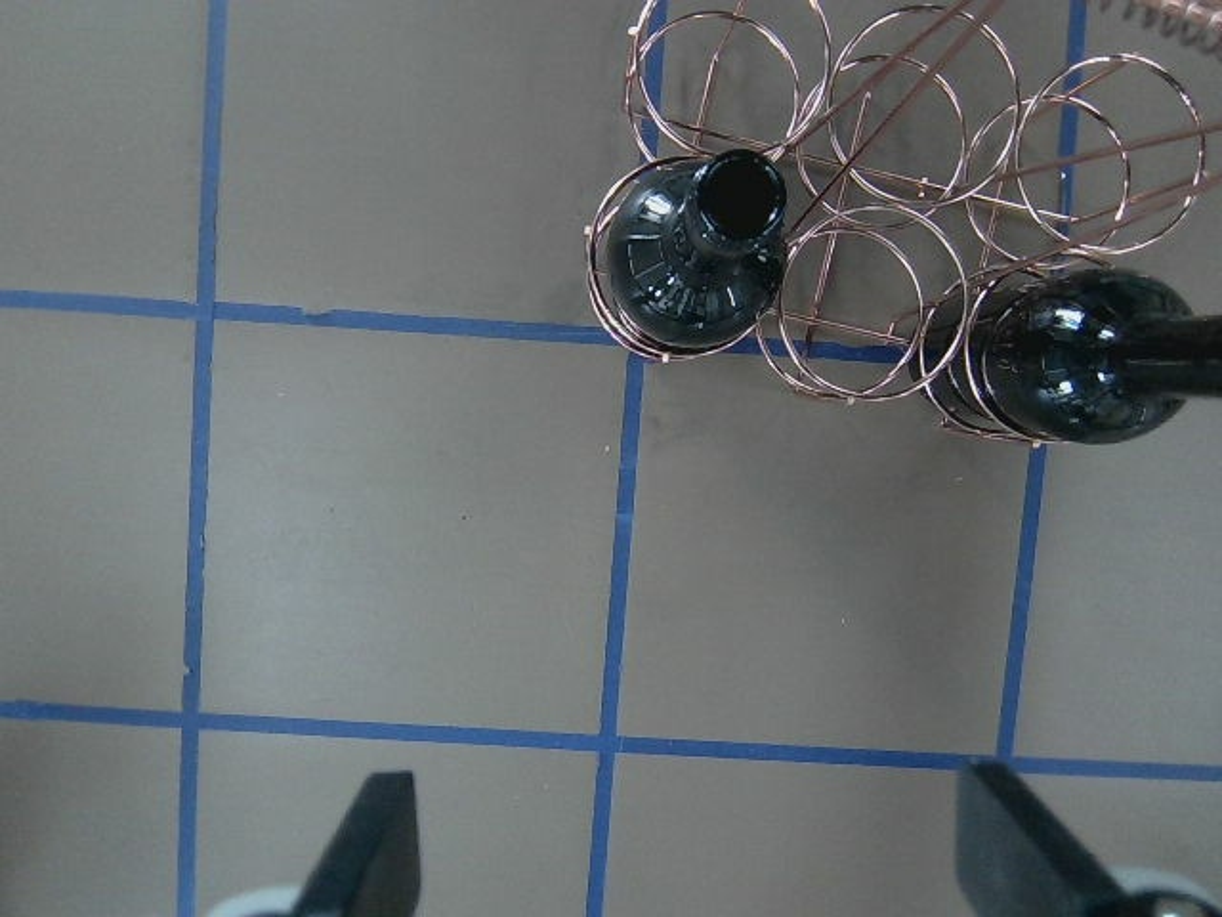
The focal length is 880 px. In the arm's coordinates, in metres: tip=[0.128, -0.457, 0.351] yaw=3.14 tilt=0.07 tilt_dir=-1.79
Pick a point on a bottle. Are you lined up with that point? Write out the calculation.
Bottle: pixel (694, 237)
Where the gripper would land: (630, 541)
Gap right in the image: about 0.014 m
Gap up in the image: about 0.122 m
Image right, in the arm's axes = (cos(yaw), sin(yaw)) = (cos(3.14), sin(3.14)) = (-1.000, 0.002)
Image up, in the arm's axes = (-sin(yaw), cos(yaw)) = (-0.002, -1.000)
Move = gap right * image right + gap up * image up = 0.014 * (-1.000, 0.002) + 0.122 * (-0.002, -1.000) = (-0.014, -0.122) m
New position = tip + move = (0.128, -0.457) + (-0.014, -0.122) = (0.114, -0.579) m
Distance to move = sqrt((-0.014)^2 + (-0.122)^2) = 0.123 m
Lined up (within 0.02 m)? 0.123 >= 0.02, so no
